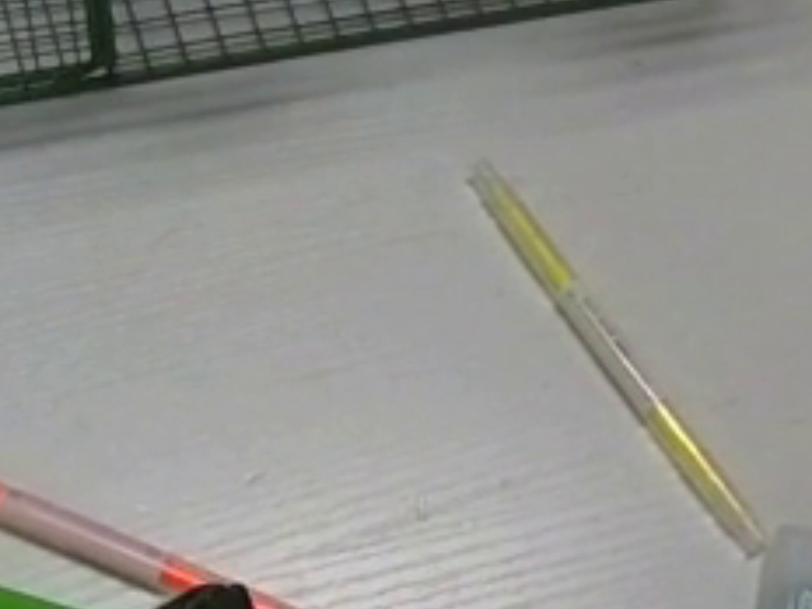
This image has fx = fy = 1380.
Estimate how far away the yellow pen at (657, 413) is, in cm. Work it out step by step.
Actual span ≈ 15.2 cm
Edges: (477, 170), (758, 550)
Apparent span = √((758 - 477)² + (550 - 170)²) = 473 px
Depth = focal length × actual span / apparent span = 1380 × 15.2 / 473 = 44.3 cm
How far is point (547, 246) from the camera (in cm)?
43.9
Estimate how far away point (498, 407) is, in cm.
41.7
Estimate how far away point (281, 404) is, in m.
0.40
